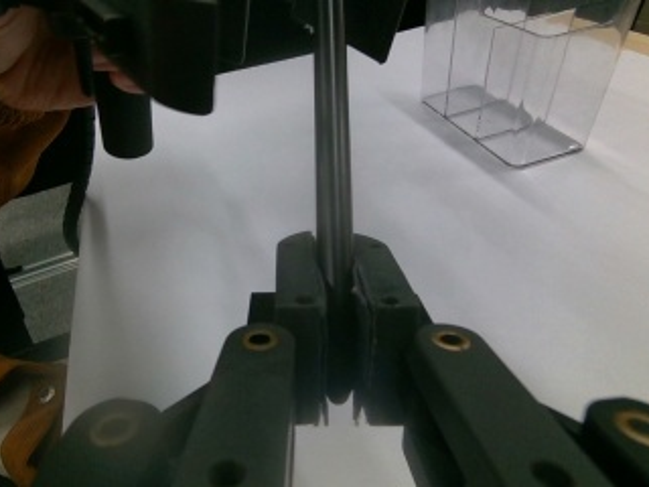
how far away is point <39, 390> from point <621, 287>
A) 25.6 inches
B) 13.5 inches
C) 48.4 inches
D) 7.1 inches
B) 13.5 inches
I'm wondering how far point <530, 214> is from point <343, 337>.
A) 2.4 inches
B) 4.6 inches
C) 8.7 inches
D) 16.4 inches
C) 8.7 inches
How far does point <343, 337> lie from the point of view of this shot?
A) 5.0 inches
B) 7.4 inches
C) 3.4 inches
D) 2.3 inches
C) 3.4 inches
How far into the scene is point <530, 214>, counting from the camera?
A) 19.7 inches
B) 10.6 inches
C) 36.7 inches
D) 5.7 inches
B) 10.6 inches
